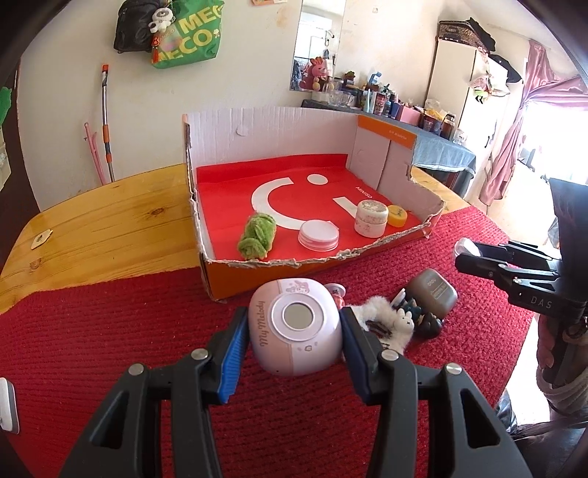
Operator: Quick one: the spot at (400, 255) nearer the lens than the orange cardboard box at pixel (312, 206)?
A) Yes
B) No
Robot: A
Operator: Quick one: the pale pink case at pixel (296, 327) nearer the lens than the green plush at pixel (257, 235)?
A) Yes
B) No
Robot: A
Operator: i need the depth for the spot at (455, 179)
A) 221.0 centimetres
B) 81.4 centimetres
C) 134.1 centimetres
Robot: C
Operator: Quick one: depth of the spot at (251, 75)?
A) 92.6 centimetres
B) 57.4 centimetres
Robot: A
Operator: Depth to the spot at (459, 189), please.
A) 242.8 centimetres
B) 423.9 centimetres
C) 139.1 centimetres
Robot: C
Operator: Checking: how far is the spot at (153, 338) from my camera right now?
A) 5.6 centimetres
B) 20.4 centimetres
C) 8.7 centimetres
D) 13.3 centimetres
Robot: D
